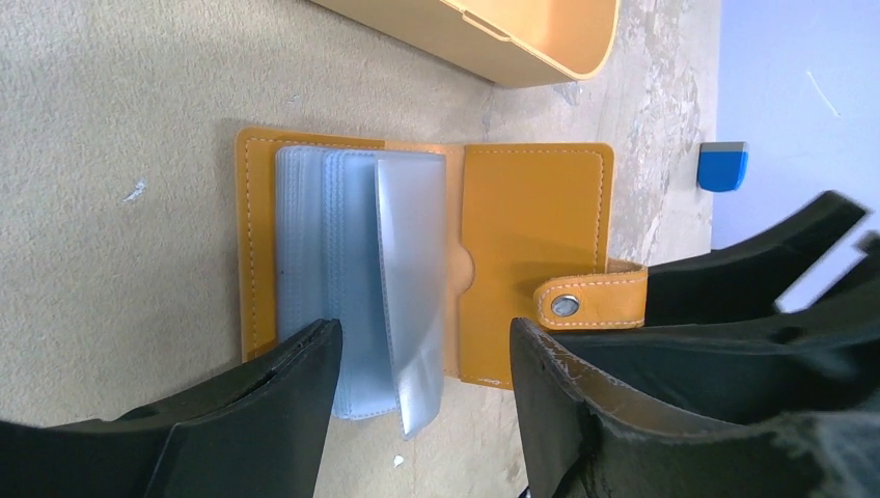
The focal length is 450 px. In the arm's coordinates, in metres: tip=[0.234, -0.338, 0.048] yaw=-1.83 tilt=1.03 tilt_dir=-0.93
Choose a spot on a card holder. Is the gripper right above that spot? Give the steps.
Card holder: at (361, 197)
Going straight down, the gripper lands at: (413, 325)
Offset right in the image ≈ -0.019 m
Offset up in the image ≈ 0.043 m
Image right, in the arm's axes = (cos(yaw), sin(yaw)) = (cos(-1.83), sin(-1.83)) = (-0.256, -0.967)
Image up, in the arm's axes = (-sin(yaw), cos(yaw)) = (0.967, -0.256)
Move = offset right · image right + offset up · image up = -0.019 · (-0.256, -0.967) + 0.043 · (0.967, -0.256) = (0.046, 0.007) m
Goal = tip + move = (0.234, -0.338) + (0.046, 0.007) = (0.280, -0.331) m
Distance to move = √(0.046² + 0.007²) = 0.047 m
Lined up (within 0.02 m)? 0.047 ≥ 0.02, so no
